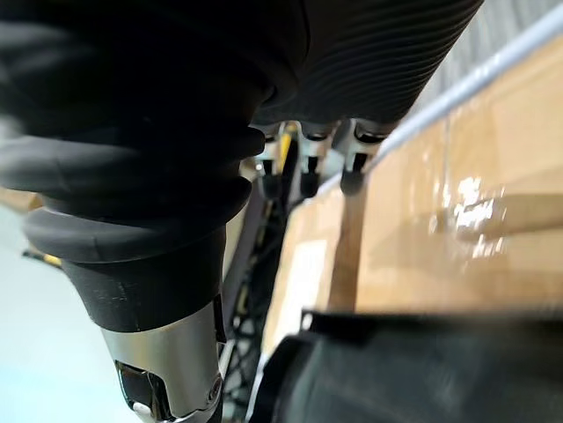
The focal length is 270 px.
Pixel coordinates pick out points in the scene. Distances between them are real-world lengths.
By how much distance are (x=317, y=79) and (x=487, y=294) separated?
0.144 metres

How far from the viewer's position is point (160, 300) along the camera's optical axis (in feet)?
0.228

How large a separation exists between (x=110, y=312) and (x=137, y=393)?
1.27 inches

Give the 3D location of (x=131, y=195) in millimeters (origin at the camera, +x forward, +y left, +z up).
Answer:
(54, 29, 6)

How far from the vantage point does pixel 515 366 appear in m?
0.099

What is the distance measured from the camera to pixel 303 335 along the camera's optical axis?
0.134 metres

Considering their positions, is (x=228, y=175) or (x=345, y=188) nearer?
(x=228, y=175)

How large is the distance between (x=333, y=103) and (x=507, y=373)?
11.9 centimetres

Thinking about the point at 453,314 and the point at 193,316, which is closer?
the point at 193,316

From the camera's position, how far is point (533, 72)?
5.66 inches

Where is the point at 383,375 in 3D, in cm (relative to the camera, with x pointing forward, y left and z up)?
(10.2, -4.1, -5.8)

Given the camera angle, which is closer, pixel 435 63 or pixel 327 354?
pixel 435 63

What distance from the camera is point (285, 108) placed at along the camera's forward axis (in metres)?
0.085

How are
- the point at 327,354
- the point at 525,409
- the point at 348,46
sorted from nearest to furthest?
the point at 348,46 → the point at 525,409 → the point at 327,354

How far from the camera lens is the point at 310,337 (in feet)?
0.429

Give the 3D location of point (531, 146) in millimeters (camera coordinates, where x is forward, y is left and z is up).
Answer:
(137, -133, 40)

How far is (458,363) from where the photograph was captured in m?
0.115

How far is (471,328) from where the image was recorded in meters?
0.116

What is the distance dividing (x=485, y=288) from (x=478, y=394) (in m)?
0.058

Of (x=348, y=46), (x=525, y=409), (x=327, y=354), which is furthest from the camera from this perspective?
(x=327, y=354)

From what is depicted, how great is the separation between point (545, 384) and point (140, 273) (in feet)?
0.445

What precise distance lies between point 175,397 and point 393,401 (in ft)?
0.256

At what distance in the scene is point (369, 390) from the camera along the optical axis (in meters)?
0.105
